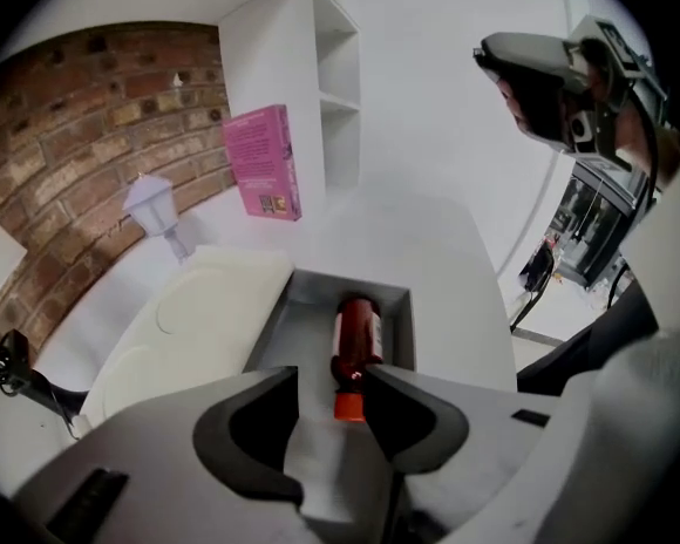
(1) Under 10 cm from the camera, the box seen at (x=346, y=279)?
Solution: nope
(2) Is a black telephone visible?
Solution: nope
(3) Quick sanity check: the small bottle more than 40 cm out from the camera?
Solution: nope
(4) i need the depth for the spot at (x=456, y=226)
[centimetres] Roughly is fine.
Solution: around 39 cm
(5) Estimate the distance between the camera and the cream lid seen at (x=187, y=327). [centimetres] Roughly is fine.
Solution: around 12 cm
